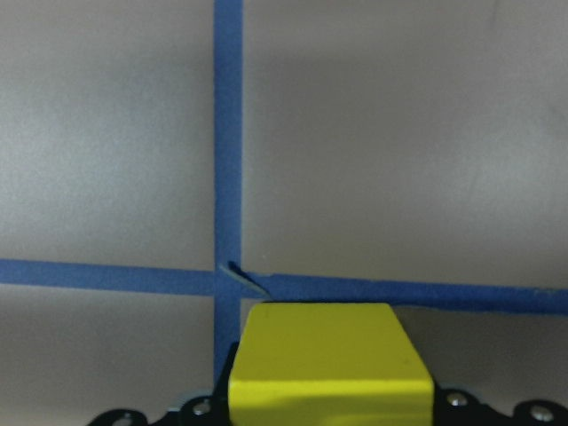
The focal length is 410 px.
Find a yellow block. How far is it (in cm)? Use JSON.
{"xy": [318, 364], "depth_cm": 11.6}
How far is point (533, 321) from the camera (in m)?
0.16
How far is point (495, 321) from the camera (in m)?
0.16
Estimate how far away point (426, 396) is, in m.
0.11
